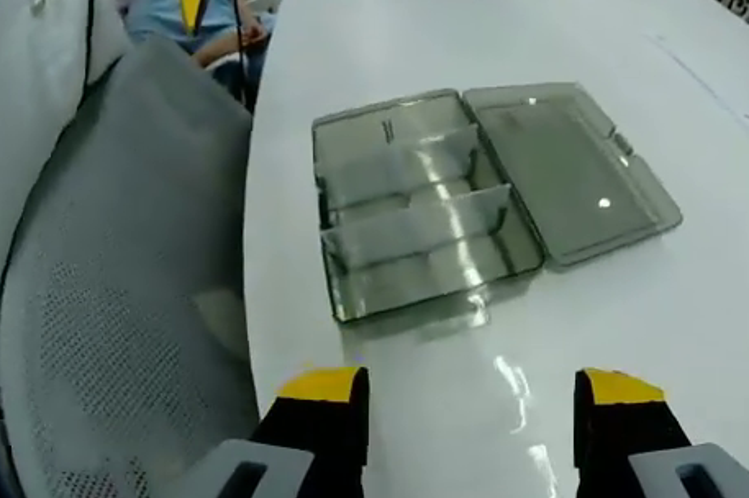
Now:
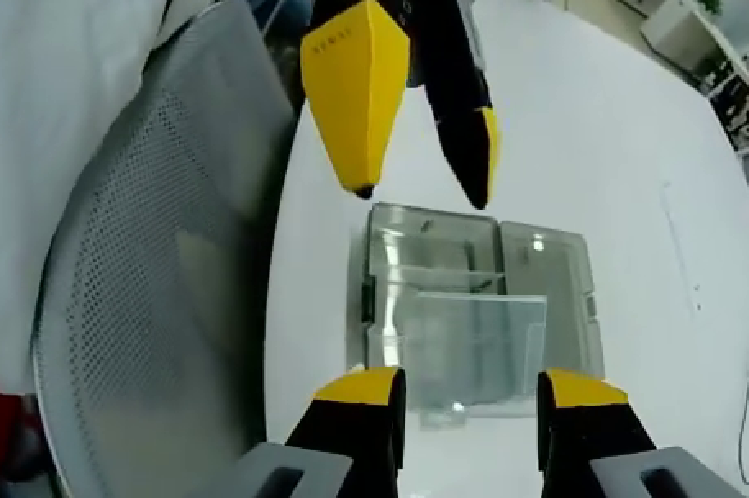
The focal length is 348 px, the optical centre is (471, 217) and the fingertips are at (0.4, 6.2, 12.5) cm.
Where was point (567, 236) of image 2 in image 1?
[555, 87]
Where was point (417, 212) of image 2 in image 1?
[364, 115]
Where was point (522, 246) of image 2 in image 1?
[503, 112]
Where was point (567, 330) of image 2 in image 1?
[603, 176]
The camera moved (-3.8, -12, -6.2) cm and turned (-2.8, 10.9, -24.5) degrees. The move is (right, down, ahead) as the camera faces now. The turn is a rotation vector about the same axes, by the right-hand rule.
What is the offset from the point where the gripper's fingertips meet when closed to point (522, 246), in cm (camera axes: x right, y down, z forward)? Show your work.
Same point in image 1: (503, 112)
Lens distortion: small
Corrected for the turn = (503, 112) rotated by (2.8, -10.9, 24.5) degrees = (483, 104)
Disparity in y = 104 - 246 = -142 px
Pixels from centre = 104 - 217 = -113 px
Depth = (focal length · move down - pixels from centre · move ahead) / disparity = (348 · (-12) - (-113) · (-6.2)) / (-142) = (-4176 - 700.6) / (-142) = -4876.6 / (-142) = 34.3 cm
Right of the camera = (x - centre x) · depth / focal length = (522 - 471) · 34.3 / 348 = 5.0 cm
Down from the camera = (y - centre y) · depth / focal length = (246 - 217) · 34.3 / 348 = 2.9 cm
Offset = (right, down, depth) - fingertips = (5.0, 2.9, 34.3) - (0.4, 6.2, 12.5) = (4.6, -3.3, 21.8) cm
Between the fingers? no
